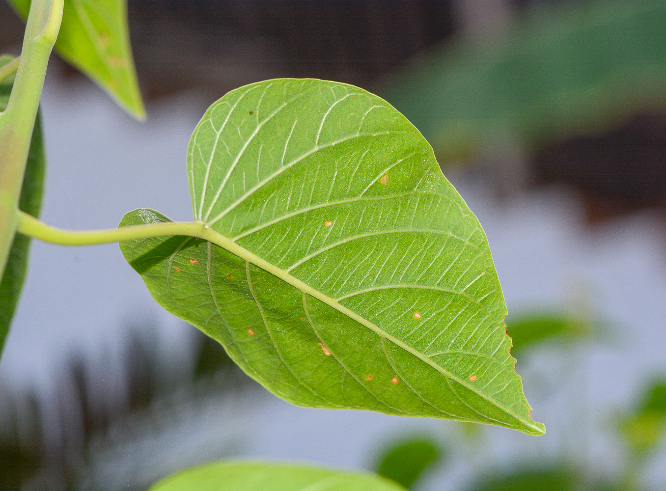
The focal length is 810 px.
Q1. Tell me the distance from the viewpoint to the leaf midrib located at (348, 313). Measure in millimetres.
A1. 213 millimetres

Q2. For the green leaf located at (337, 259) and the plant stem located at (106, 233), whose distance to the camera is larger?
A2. the green leaf

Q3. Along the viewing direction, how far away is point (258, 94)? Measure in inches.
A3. 8.1 inches

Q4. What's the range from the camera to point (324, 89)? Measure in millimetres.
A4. 204 millimetres

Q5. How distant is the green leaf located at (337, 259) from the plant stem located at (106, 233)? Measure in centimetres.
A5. 6.1 centimetres

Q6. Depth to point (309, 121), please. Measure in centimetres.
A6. 20.7 centimetres

